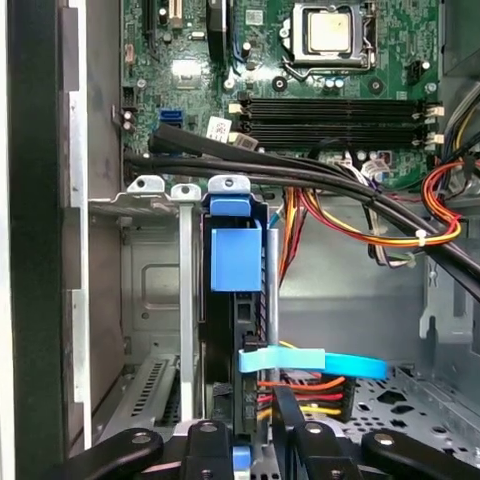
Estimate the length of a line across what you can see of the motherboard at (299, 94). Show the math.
True span ≈ 24.3 cm
Endpoints: (122, 94), (436, 94)
Span in pixels = 436 - 122 = 314 px
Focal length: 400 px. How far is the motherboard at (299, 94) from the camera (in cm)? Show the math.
Distance from the camera = focal length × true span / span in pixels = 400 × 24.3 / 314 = 31.0 cm
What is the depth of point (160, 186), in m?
0.162
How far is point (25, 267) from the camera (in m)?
0.145
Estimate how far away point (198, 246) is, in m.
0.172
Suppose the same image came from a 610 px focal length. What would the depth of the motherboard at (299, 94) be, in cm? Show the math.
Distance from the camera = focal length × true span / span in pixels = 610 × 24.3 / 314 = 47.2 cm
